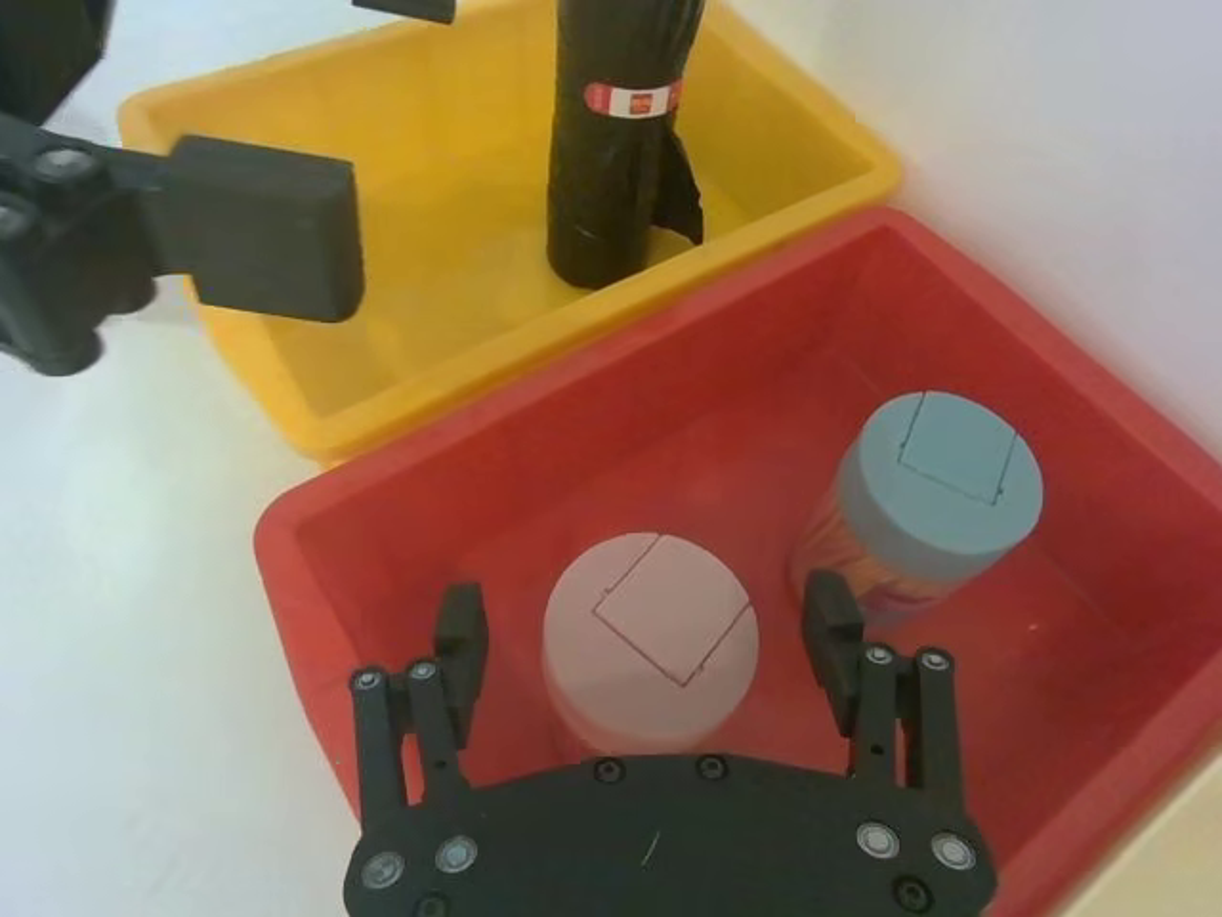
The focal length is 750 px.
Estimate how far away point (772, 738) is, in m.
0.237
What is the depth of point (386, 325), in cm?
31.0
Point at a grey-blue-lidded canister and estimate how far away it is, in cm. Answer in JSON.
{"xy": [936, 497], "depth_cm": 19.1}
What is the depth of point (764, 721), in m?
0.240
